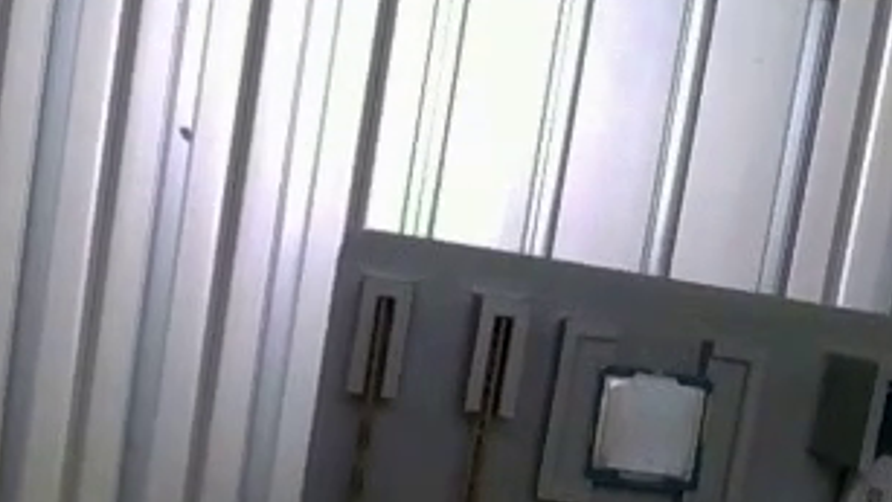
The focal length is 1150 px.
Prompt: Toward which side of the image, left or right, must the grey holder tray at <690, 332> move to be horizontally centred? Format: JSON
Response: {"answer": "left"}

Prompt: The square processor chip wider than 6 cm? Format: JSON
Response: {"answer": false}

Prompt: Relative to the photo, should the square processor chip be pushed down or up so it arrives at the grey holder tray at <690, 332>? Format: JSON
Response: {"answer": "up"}

